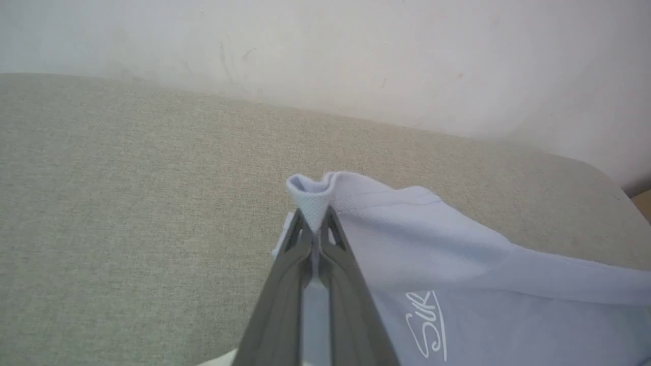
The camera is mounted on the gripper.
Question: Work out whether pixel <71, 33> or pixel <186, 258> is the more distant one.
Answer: pixel <71, 33>

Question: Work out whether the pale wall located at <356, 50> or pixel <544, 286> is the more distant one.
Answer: pale wall located at <356, 50>

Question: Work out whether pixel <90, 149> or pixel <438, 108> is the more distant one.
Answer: pixel <438, 108>

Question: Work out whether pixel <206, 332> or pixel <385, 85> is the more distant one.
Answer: pixel <385, 85>

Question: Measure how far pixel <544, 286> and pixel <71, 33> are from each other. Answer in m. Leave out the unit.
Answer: 0.680

